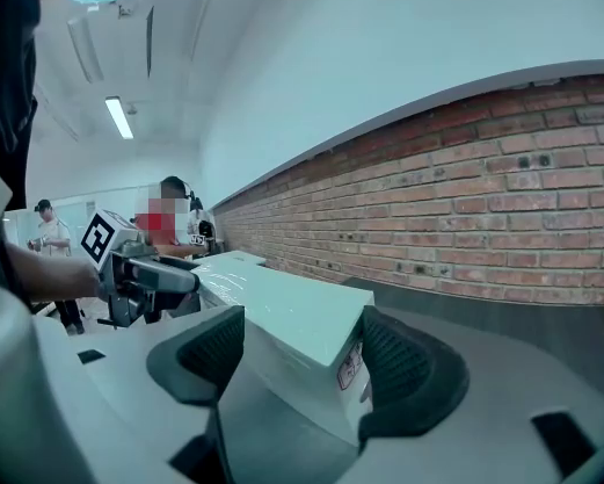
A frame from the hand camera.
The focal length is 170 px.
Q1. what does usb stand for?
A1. universal serial bus

Q2. Which one is closer up, the spot at pixel (298, 163) or the box at (292, 305)? Use a full sentence.
A2. Of the two, the spot at pixel (298, 163) and the box at (292, 305), the one nearest the camera is the box at (292, 305).

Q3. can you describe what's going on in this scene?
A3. a gripper with dark textured fingers is at a glossy white box-like object in a bright room. a red brick wall runs along the right, with a plain pale wall above it. on the left there are a couple of people and another gripper-like device with a black and white marker on it.

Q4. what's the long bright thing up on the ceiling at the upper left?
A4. a ceiling light

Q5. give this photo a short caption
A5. gripper view of a workroom

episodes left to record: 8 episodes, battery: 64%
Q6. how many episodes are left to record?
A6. 8 episodes

